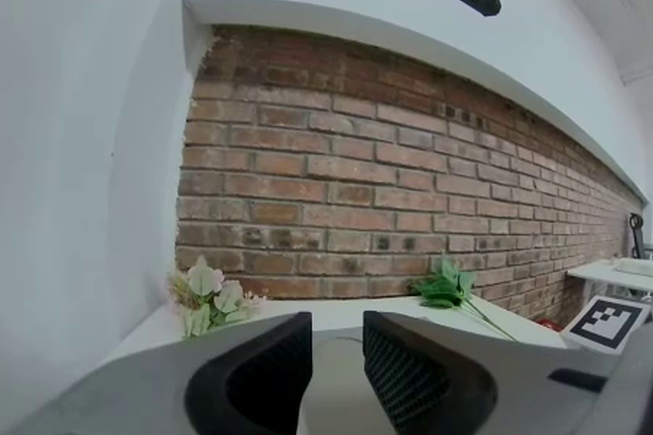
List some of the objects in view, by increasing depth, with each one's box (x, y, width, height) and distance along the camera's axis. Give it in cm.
- white table: [101, 296, 465, 68]; 29.2 cm
- white flower bouquet: [169, 256, 97, 82]; 32.7 cm
- green leafy stem: [412, 257, 105, 84]; 48.3 cm

